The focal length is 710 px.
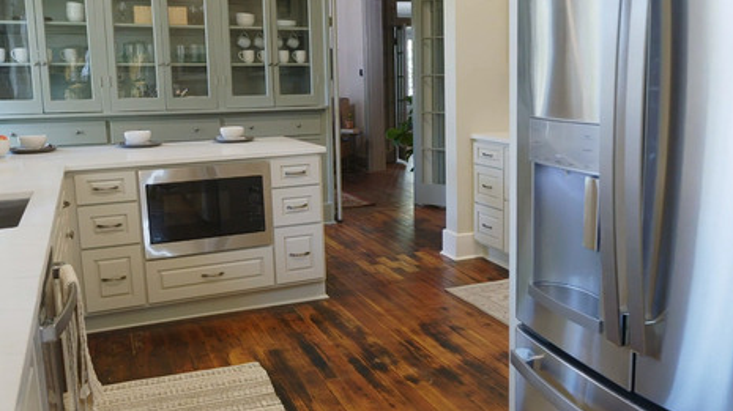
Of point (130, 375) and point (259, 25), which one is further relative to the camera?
point (259, 25)

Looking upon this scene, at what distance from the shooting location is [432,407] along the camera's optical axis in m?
2.66

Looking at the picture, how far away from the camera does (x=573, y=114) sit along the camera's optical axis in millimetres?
1350

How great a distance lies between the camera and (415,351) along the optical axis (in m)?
3.18

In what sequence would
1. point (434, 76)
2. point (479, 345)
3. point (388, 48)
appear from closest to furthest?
point (479, 345) < point (434, 76) < point (388, 48)

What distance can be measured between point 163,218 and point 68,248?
0.55m

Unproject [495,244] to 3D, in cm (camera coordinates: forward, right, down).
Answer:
(442, 82, 25)

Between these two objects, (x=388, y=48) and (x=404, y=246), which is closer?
(x=404, y=246)

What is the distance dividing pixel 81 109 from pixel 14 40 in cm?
60

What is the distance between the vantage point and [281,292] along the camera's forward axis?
12.7 ft

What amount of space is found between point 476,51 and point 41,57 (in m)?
2.96

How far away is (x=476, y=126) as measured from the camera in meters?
4.61

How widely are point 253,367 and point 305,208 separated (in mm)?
980

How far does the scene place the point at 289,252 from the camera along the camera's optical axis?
3785 millimetres

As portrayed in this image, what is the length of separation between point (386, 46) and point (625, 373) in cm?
811

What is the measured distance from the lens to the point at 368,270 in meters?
4.52

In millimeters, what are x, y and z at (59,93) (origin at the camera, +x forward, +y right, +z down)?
(5129, -2131, -784)

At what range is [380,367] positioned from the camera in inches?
119

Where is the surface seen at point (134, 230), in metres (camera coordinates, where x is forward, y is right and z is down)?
(3.51, -1.10, 0.12)

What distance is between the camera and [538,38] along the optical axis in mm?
1450

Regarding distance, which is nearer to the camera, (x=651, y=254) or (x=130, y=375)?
(x=651, y=254)

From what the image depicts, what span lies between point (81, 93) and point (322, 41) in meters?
1.82

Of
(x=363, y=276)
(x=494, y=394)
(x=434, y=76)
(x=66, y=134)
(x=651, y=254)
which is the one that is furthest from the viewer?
(x=434, y=76)
